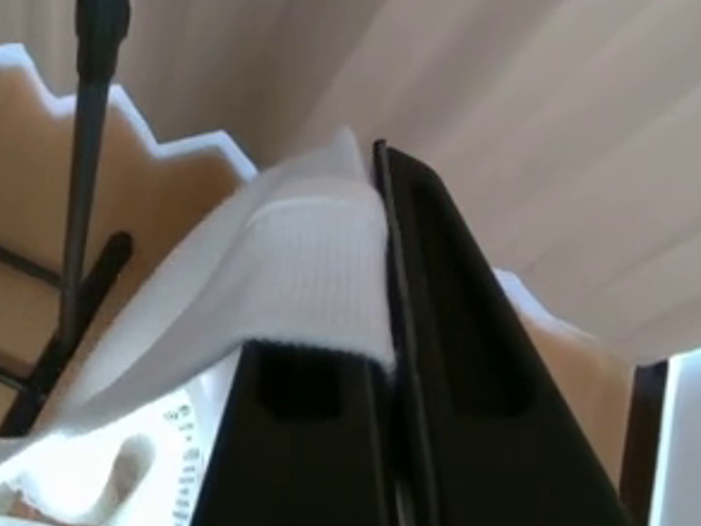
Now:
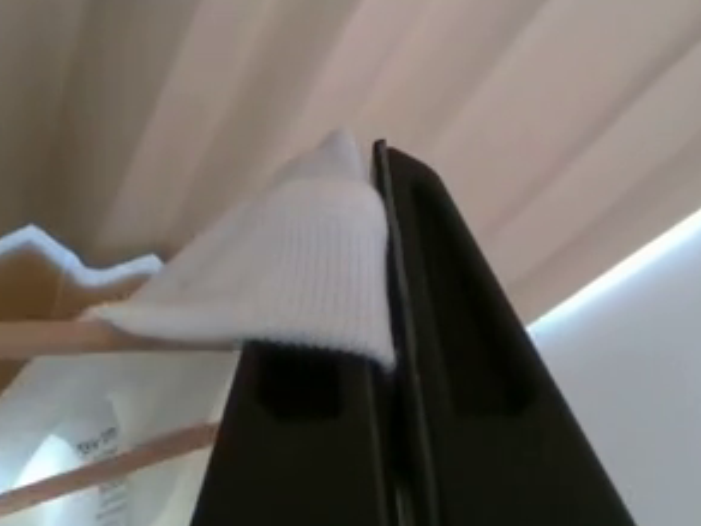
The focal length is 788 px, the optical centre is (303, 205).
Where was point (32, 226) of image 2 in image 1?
[222, 133]
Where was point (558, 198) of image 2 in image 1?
out of view
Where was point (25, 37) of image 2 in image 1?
out of view
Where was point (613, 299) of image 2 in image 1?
out of view
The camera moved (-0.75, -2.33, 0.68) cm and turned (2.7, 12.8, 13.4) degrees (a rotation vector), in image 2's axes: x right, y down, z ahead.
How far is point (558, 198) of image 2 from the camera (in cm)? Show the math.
In image 1: out of view, so can't triangulate
Depth by eye ~ 116.2 cm
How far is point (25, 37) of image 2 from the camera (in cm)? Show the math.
In image 1: out of view, so can't triangulate
Depth by eye ~ 93.2 cm
